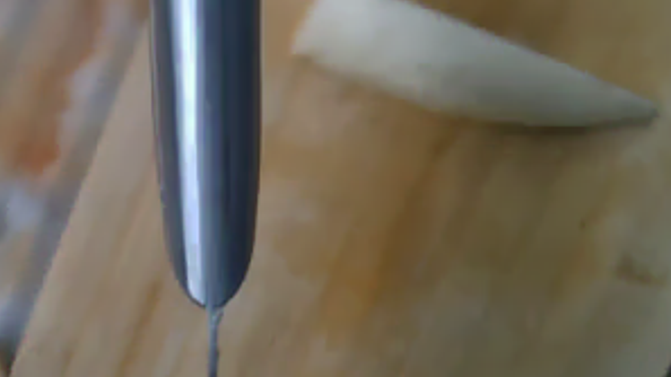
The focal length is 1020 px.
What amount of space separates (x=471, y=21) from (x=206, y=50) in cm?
24.8

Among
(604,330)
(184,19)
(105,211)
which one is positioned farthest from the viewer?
(604,330)

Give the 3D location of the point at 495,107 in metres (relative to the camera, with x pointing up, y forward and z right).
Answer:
(0.029, 0.366, 0.056)

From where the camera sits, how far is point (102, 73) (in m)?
0.382

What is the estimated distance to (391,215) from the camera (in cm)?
39.3

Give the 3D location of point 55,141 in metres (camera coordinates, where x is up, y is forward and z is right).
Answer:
(0.018, 0.386, -0.108)

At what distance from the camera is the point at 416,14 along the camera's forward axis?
34.5 centimetres

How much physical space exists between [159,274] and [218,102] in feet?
0.820

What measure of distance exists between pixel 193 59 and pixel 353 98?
23.8 cm

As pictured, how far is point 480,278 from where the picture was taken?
404mm

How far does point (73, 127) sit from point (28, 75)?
0.086 ft

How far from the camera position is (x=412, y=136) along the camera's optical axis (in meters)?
0.386

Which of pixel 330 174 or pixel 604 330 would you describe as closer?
pixel 330 174

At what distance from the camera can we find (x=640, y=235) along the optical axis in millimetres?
407

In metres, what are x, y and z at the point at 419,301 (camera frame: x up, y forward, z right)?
(-0.043, 0.403, 0.032)

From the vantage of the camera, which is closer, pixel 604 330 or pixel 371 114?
pixel 371 114

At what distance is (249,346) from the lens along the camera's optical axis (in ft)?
1.308

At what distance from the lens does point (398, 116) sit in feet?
1.259

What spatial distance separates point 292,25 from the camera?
37.1cm

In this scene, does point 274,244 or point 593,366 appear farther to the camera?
point 593,366

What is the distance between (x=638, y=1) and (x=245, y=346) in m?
0.195

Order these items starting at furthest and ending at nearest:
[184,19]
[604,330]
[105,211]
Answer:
[604,330], [105,211], [184,19]

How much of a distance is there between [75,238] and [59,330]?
3.7 cm
